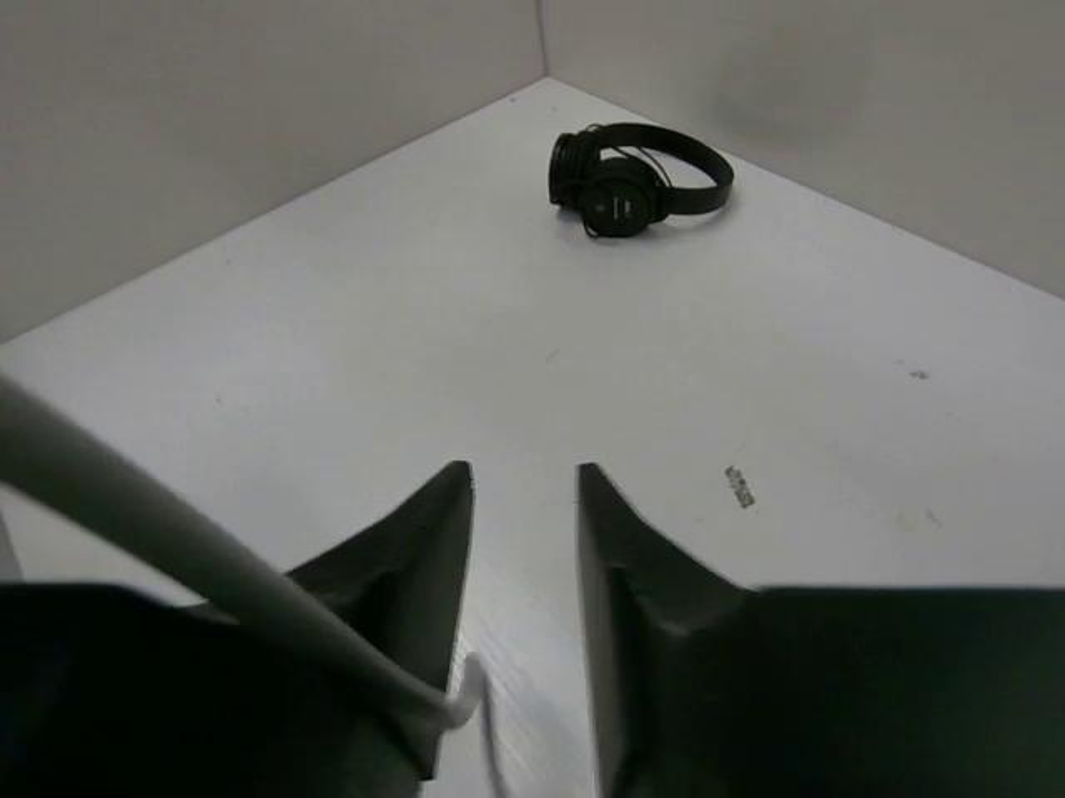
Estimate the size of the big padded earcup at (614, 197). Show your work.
Actual span ~ 6.9 cm
Edges: (579, 197), (659, 197)
Span in pixels = 659 - 579 = 80 px
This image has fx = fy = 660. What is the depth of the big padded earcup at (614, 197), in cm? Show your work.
Depth = focal length * actual span / span in pixels = 660 * 6.9 / 80 = 56.9 cm
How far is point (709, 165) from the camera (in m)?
0.634
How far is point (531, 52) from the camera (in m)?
0.792
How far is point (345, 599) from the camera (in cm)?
7.3
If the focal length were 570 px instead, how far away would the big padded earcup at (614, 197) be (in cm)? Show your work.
Depth = focal length * actual span / span in pixels = 570 * 6.9 / 80 = 49.2 cm
